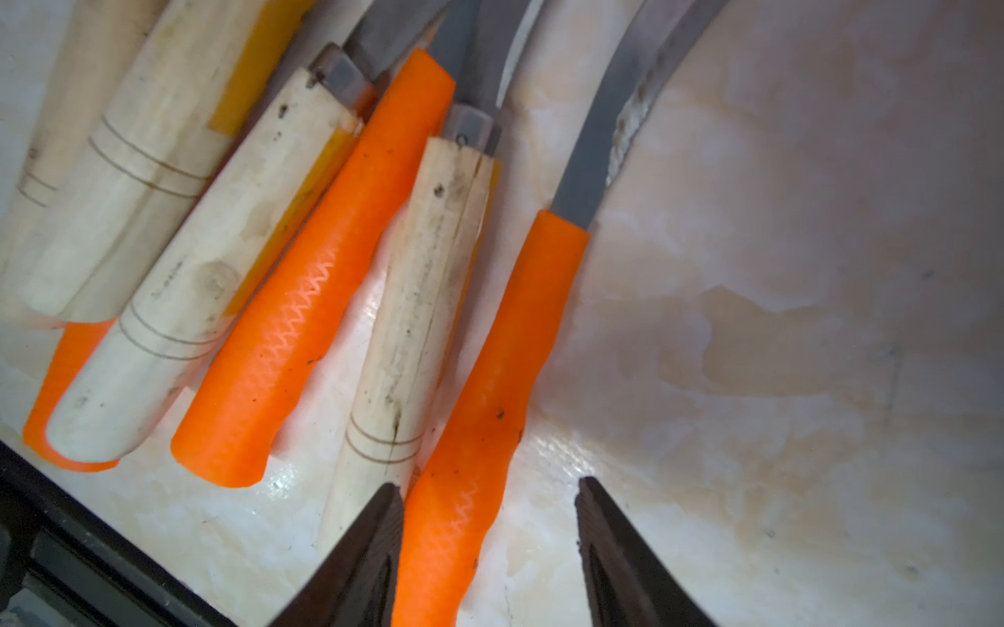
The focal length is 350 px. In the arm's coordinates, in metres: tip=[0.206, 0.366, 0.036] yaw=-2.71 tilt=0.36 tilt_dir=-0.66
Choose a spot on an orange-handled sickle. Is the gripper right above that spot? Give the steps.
Orange-handled sickle: at (504, 353)
Spot straight below the gripper: (501, 474)
Gap right in the image ≈ 0.001 m
Gap up in the image ≈ 0.036 m
Image right, in the arm's axes = (cos(yaw), sin(yaw)) = (cos(-2.71), sin(-2.71)) = (-0.908, -0.418)
Image up, in the arm's axes = (-sin(yaw), cos(yaw)) = (0.418, -0.908)
Move = gap right * image right + gap up * image up = 0.001 * (-0.908, -0.418) + 0.036 * (0.418, -0.908) = (0.014, -0.033) m
Goal = tip + move = (0.206, 0.366) + (0.014, -0.033) = (0.220, 0.333) m
Length of the move = sqrt(0.014^2 + (-0.033)^2) = 0.036 m
Lined up (within 0.02 m)? 0.036 >= 0.02, so no
